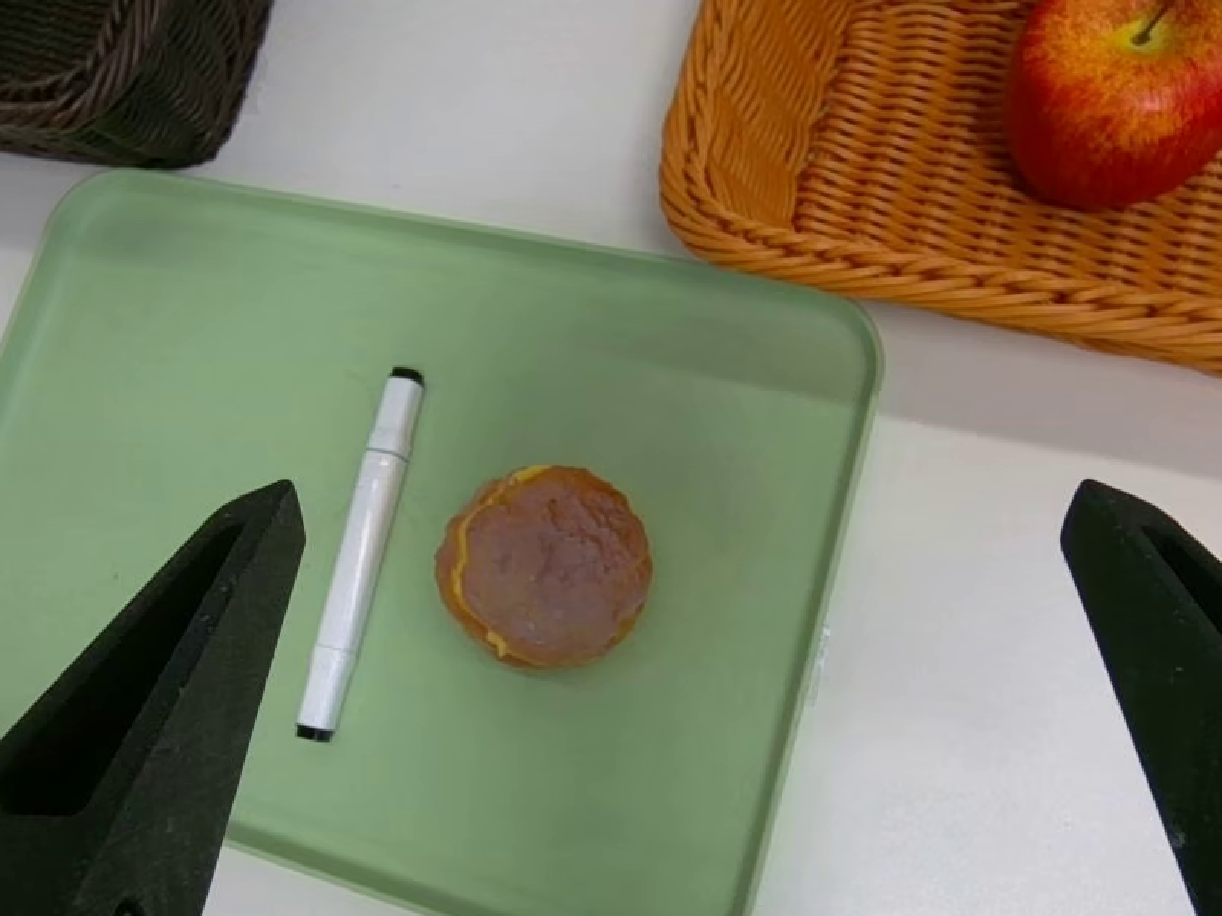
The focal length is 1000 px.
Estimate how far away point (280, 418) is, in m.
0.430
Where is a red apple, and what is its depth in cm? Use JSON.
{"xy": [1132, 81], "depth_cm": 31.0}
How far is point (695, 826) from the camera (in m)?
0.363
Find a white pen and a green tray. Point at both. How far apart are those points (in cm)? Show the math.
White pen: pixel (384, 464), depth ≈ 40.2 cm
Green tray: pixel (542, 805), depth ≈ 37.4 cm
Offset in the image plane ≈ 14.6 cm
Depth offset = 40.2 − 37.4 = 2.8 cm
Distance = √(offset in the image plane² + depth offset²) = √(14.6² + 2.8²) = 14.9 cm
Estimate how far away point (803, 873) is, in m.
0.354
